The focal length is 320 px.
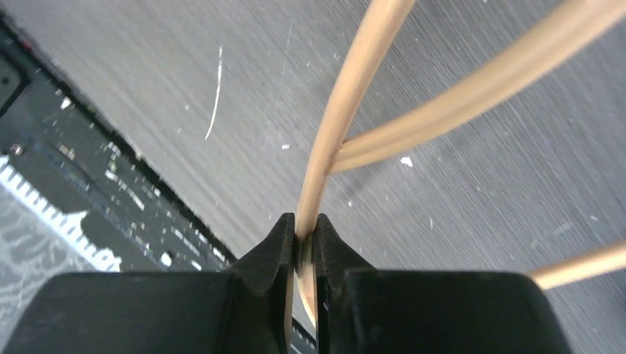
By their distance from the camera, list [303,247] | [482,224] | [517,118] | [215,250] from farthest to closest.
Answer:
[215,250] → [482,224] → [517,118] → [303,247]

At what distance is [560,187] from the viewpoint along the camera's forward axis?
27.0cm

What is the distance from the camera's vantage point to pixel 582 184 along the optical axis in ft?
0.878

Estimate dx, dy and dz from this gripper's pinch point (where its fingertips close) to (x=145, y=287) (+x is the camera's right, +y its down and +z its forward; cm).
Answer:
(-1.4, -0.7, -11.6)

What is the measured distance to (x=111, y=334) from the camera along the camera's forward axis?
0.099ft

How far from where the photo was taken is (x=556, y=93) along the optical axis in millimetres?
246

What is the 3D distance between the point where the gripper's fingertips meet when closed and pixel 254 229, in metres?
0.175

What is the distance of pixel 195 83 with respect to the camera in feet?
0.897

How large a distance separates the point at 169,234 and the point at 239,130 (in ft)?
0.445

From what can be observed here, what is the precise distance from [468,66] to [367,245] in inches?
6.96

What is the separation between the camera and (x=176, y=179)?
0.999 ft

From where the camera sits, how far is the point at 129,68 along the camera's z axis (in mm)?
275

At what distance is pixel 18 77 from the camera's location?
10.99 inches

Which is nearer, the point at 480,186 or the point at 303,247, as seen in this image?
the point at 303,247

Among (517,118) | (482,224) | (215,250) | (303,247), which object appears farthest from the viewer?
(215,250)

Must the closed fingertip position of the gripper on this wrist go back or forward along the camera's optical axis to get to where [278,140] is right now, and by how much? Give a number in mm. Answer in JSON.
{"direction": "forward", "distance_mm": 133}

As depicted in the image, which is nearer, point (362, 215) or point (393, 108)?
point (393, 108)

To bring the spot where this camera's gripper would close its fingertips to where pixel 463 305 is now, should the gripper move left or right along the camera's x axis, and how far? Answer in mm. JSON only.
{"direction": "right", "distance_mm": 18}

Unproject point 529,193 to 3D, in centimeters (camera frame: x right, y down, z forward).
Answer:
(19.2, 1.1, 27.5)

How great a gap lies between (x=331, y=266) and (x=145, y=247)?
1.020 feet

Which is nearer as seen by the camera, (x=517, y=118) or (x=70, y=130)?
(x=517, y=118)

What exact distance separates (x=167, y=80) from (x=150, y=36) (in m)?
0.037

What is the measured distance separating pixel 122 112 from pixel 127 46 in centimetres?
5.8

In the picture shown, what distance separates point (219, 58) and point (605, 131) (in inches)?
12.50

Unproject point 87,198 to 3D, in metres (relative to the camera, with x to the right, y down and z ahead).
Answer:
(-0.224, 0.018, 0.320)

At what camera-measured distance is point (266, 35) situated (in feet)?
0.837

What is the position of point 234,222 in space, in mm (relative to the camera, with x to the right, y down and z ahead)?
(-73, 41, 314)
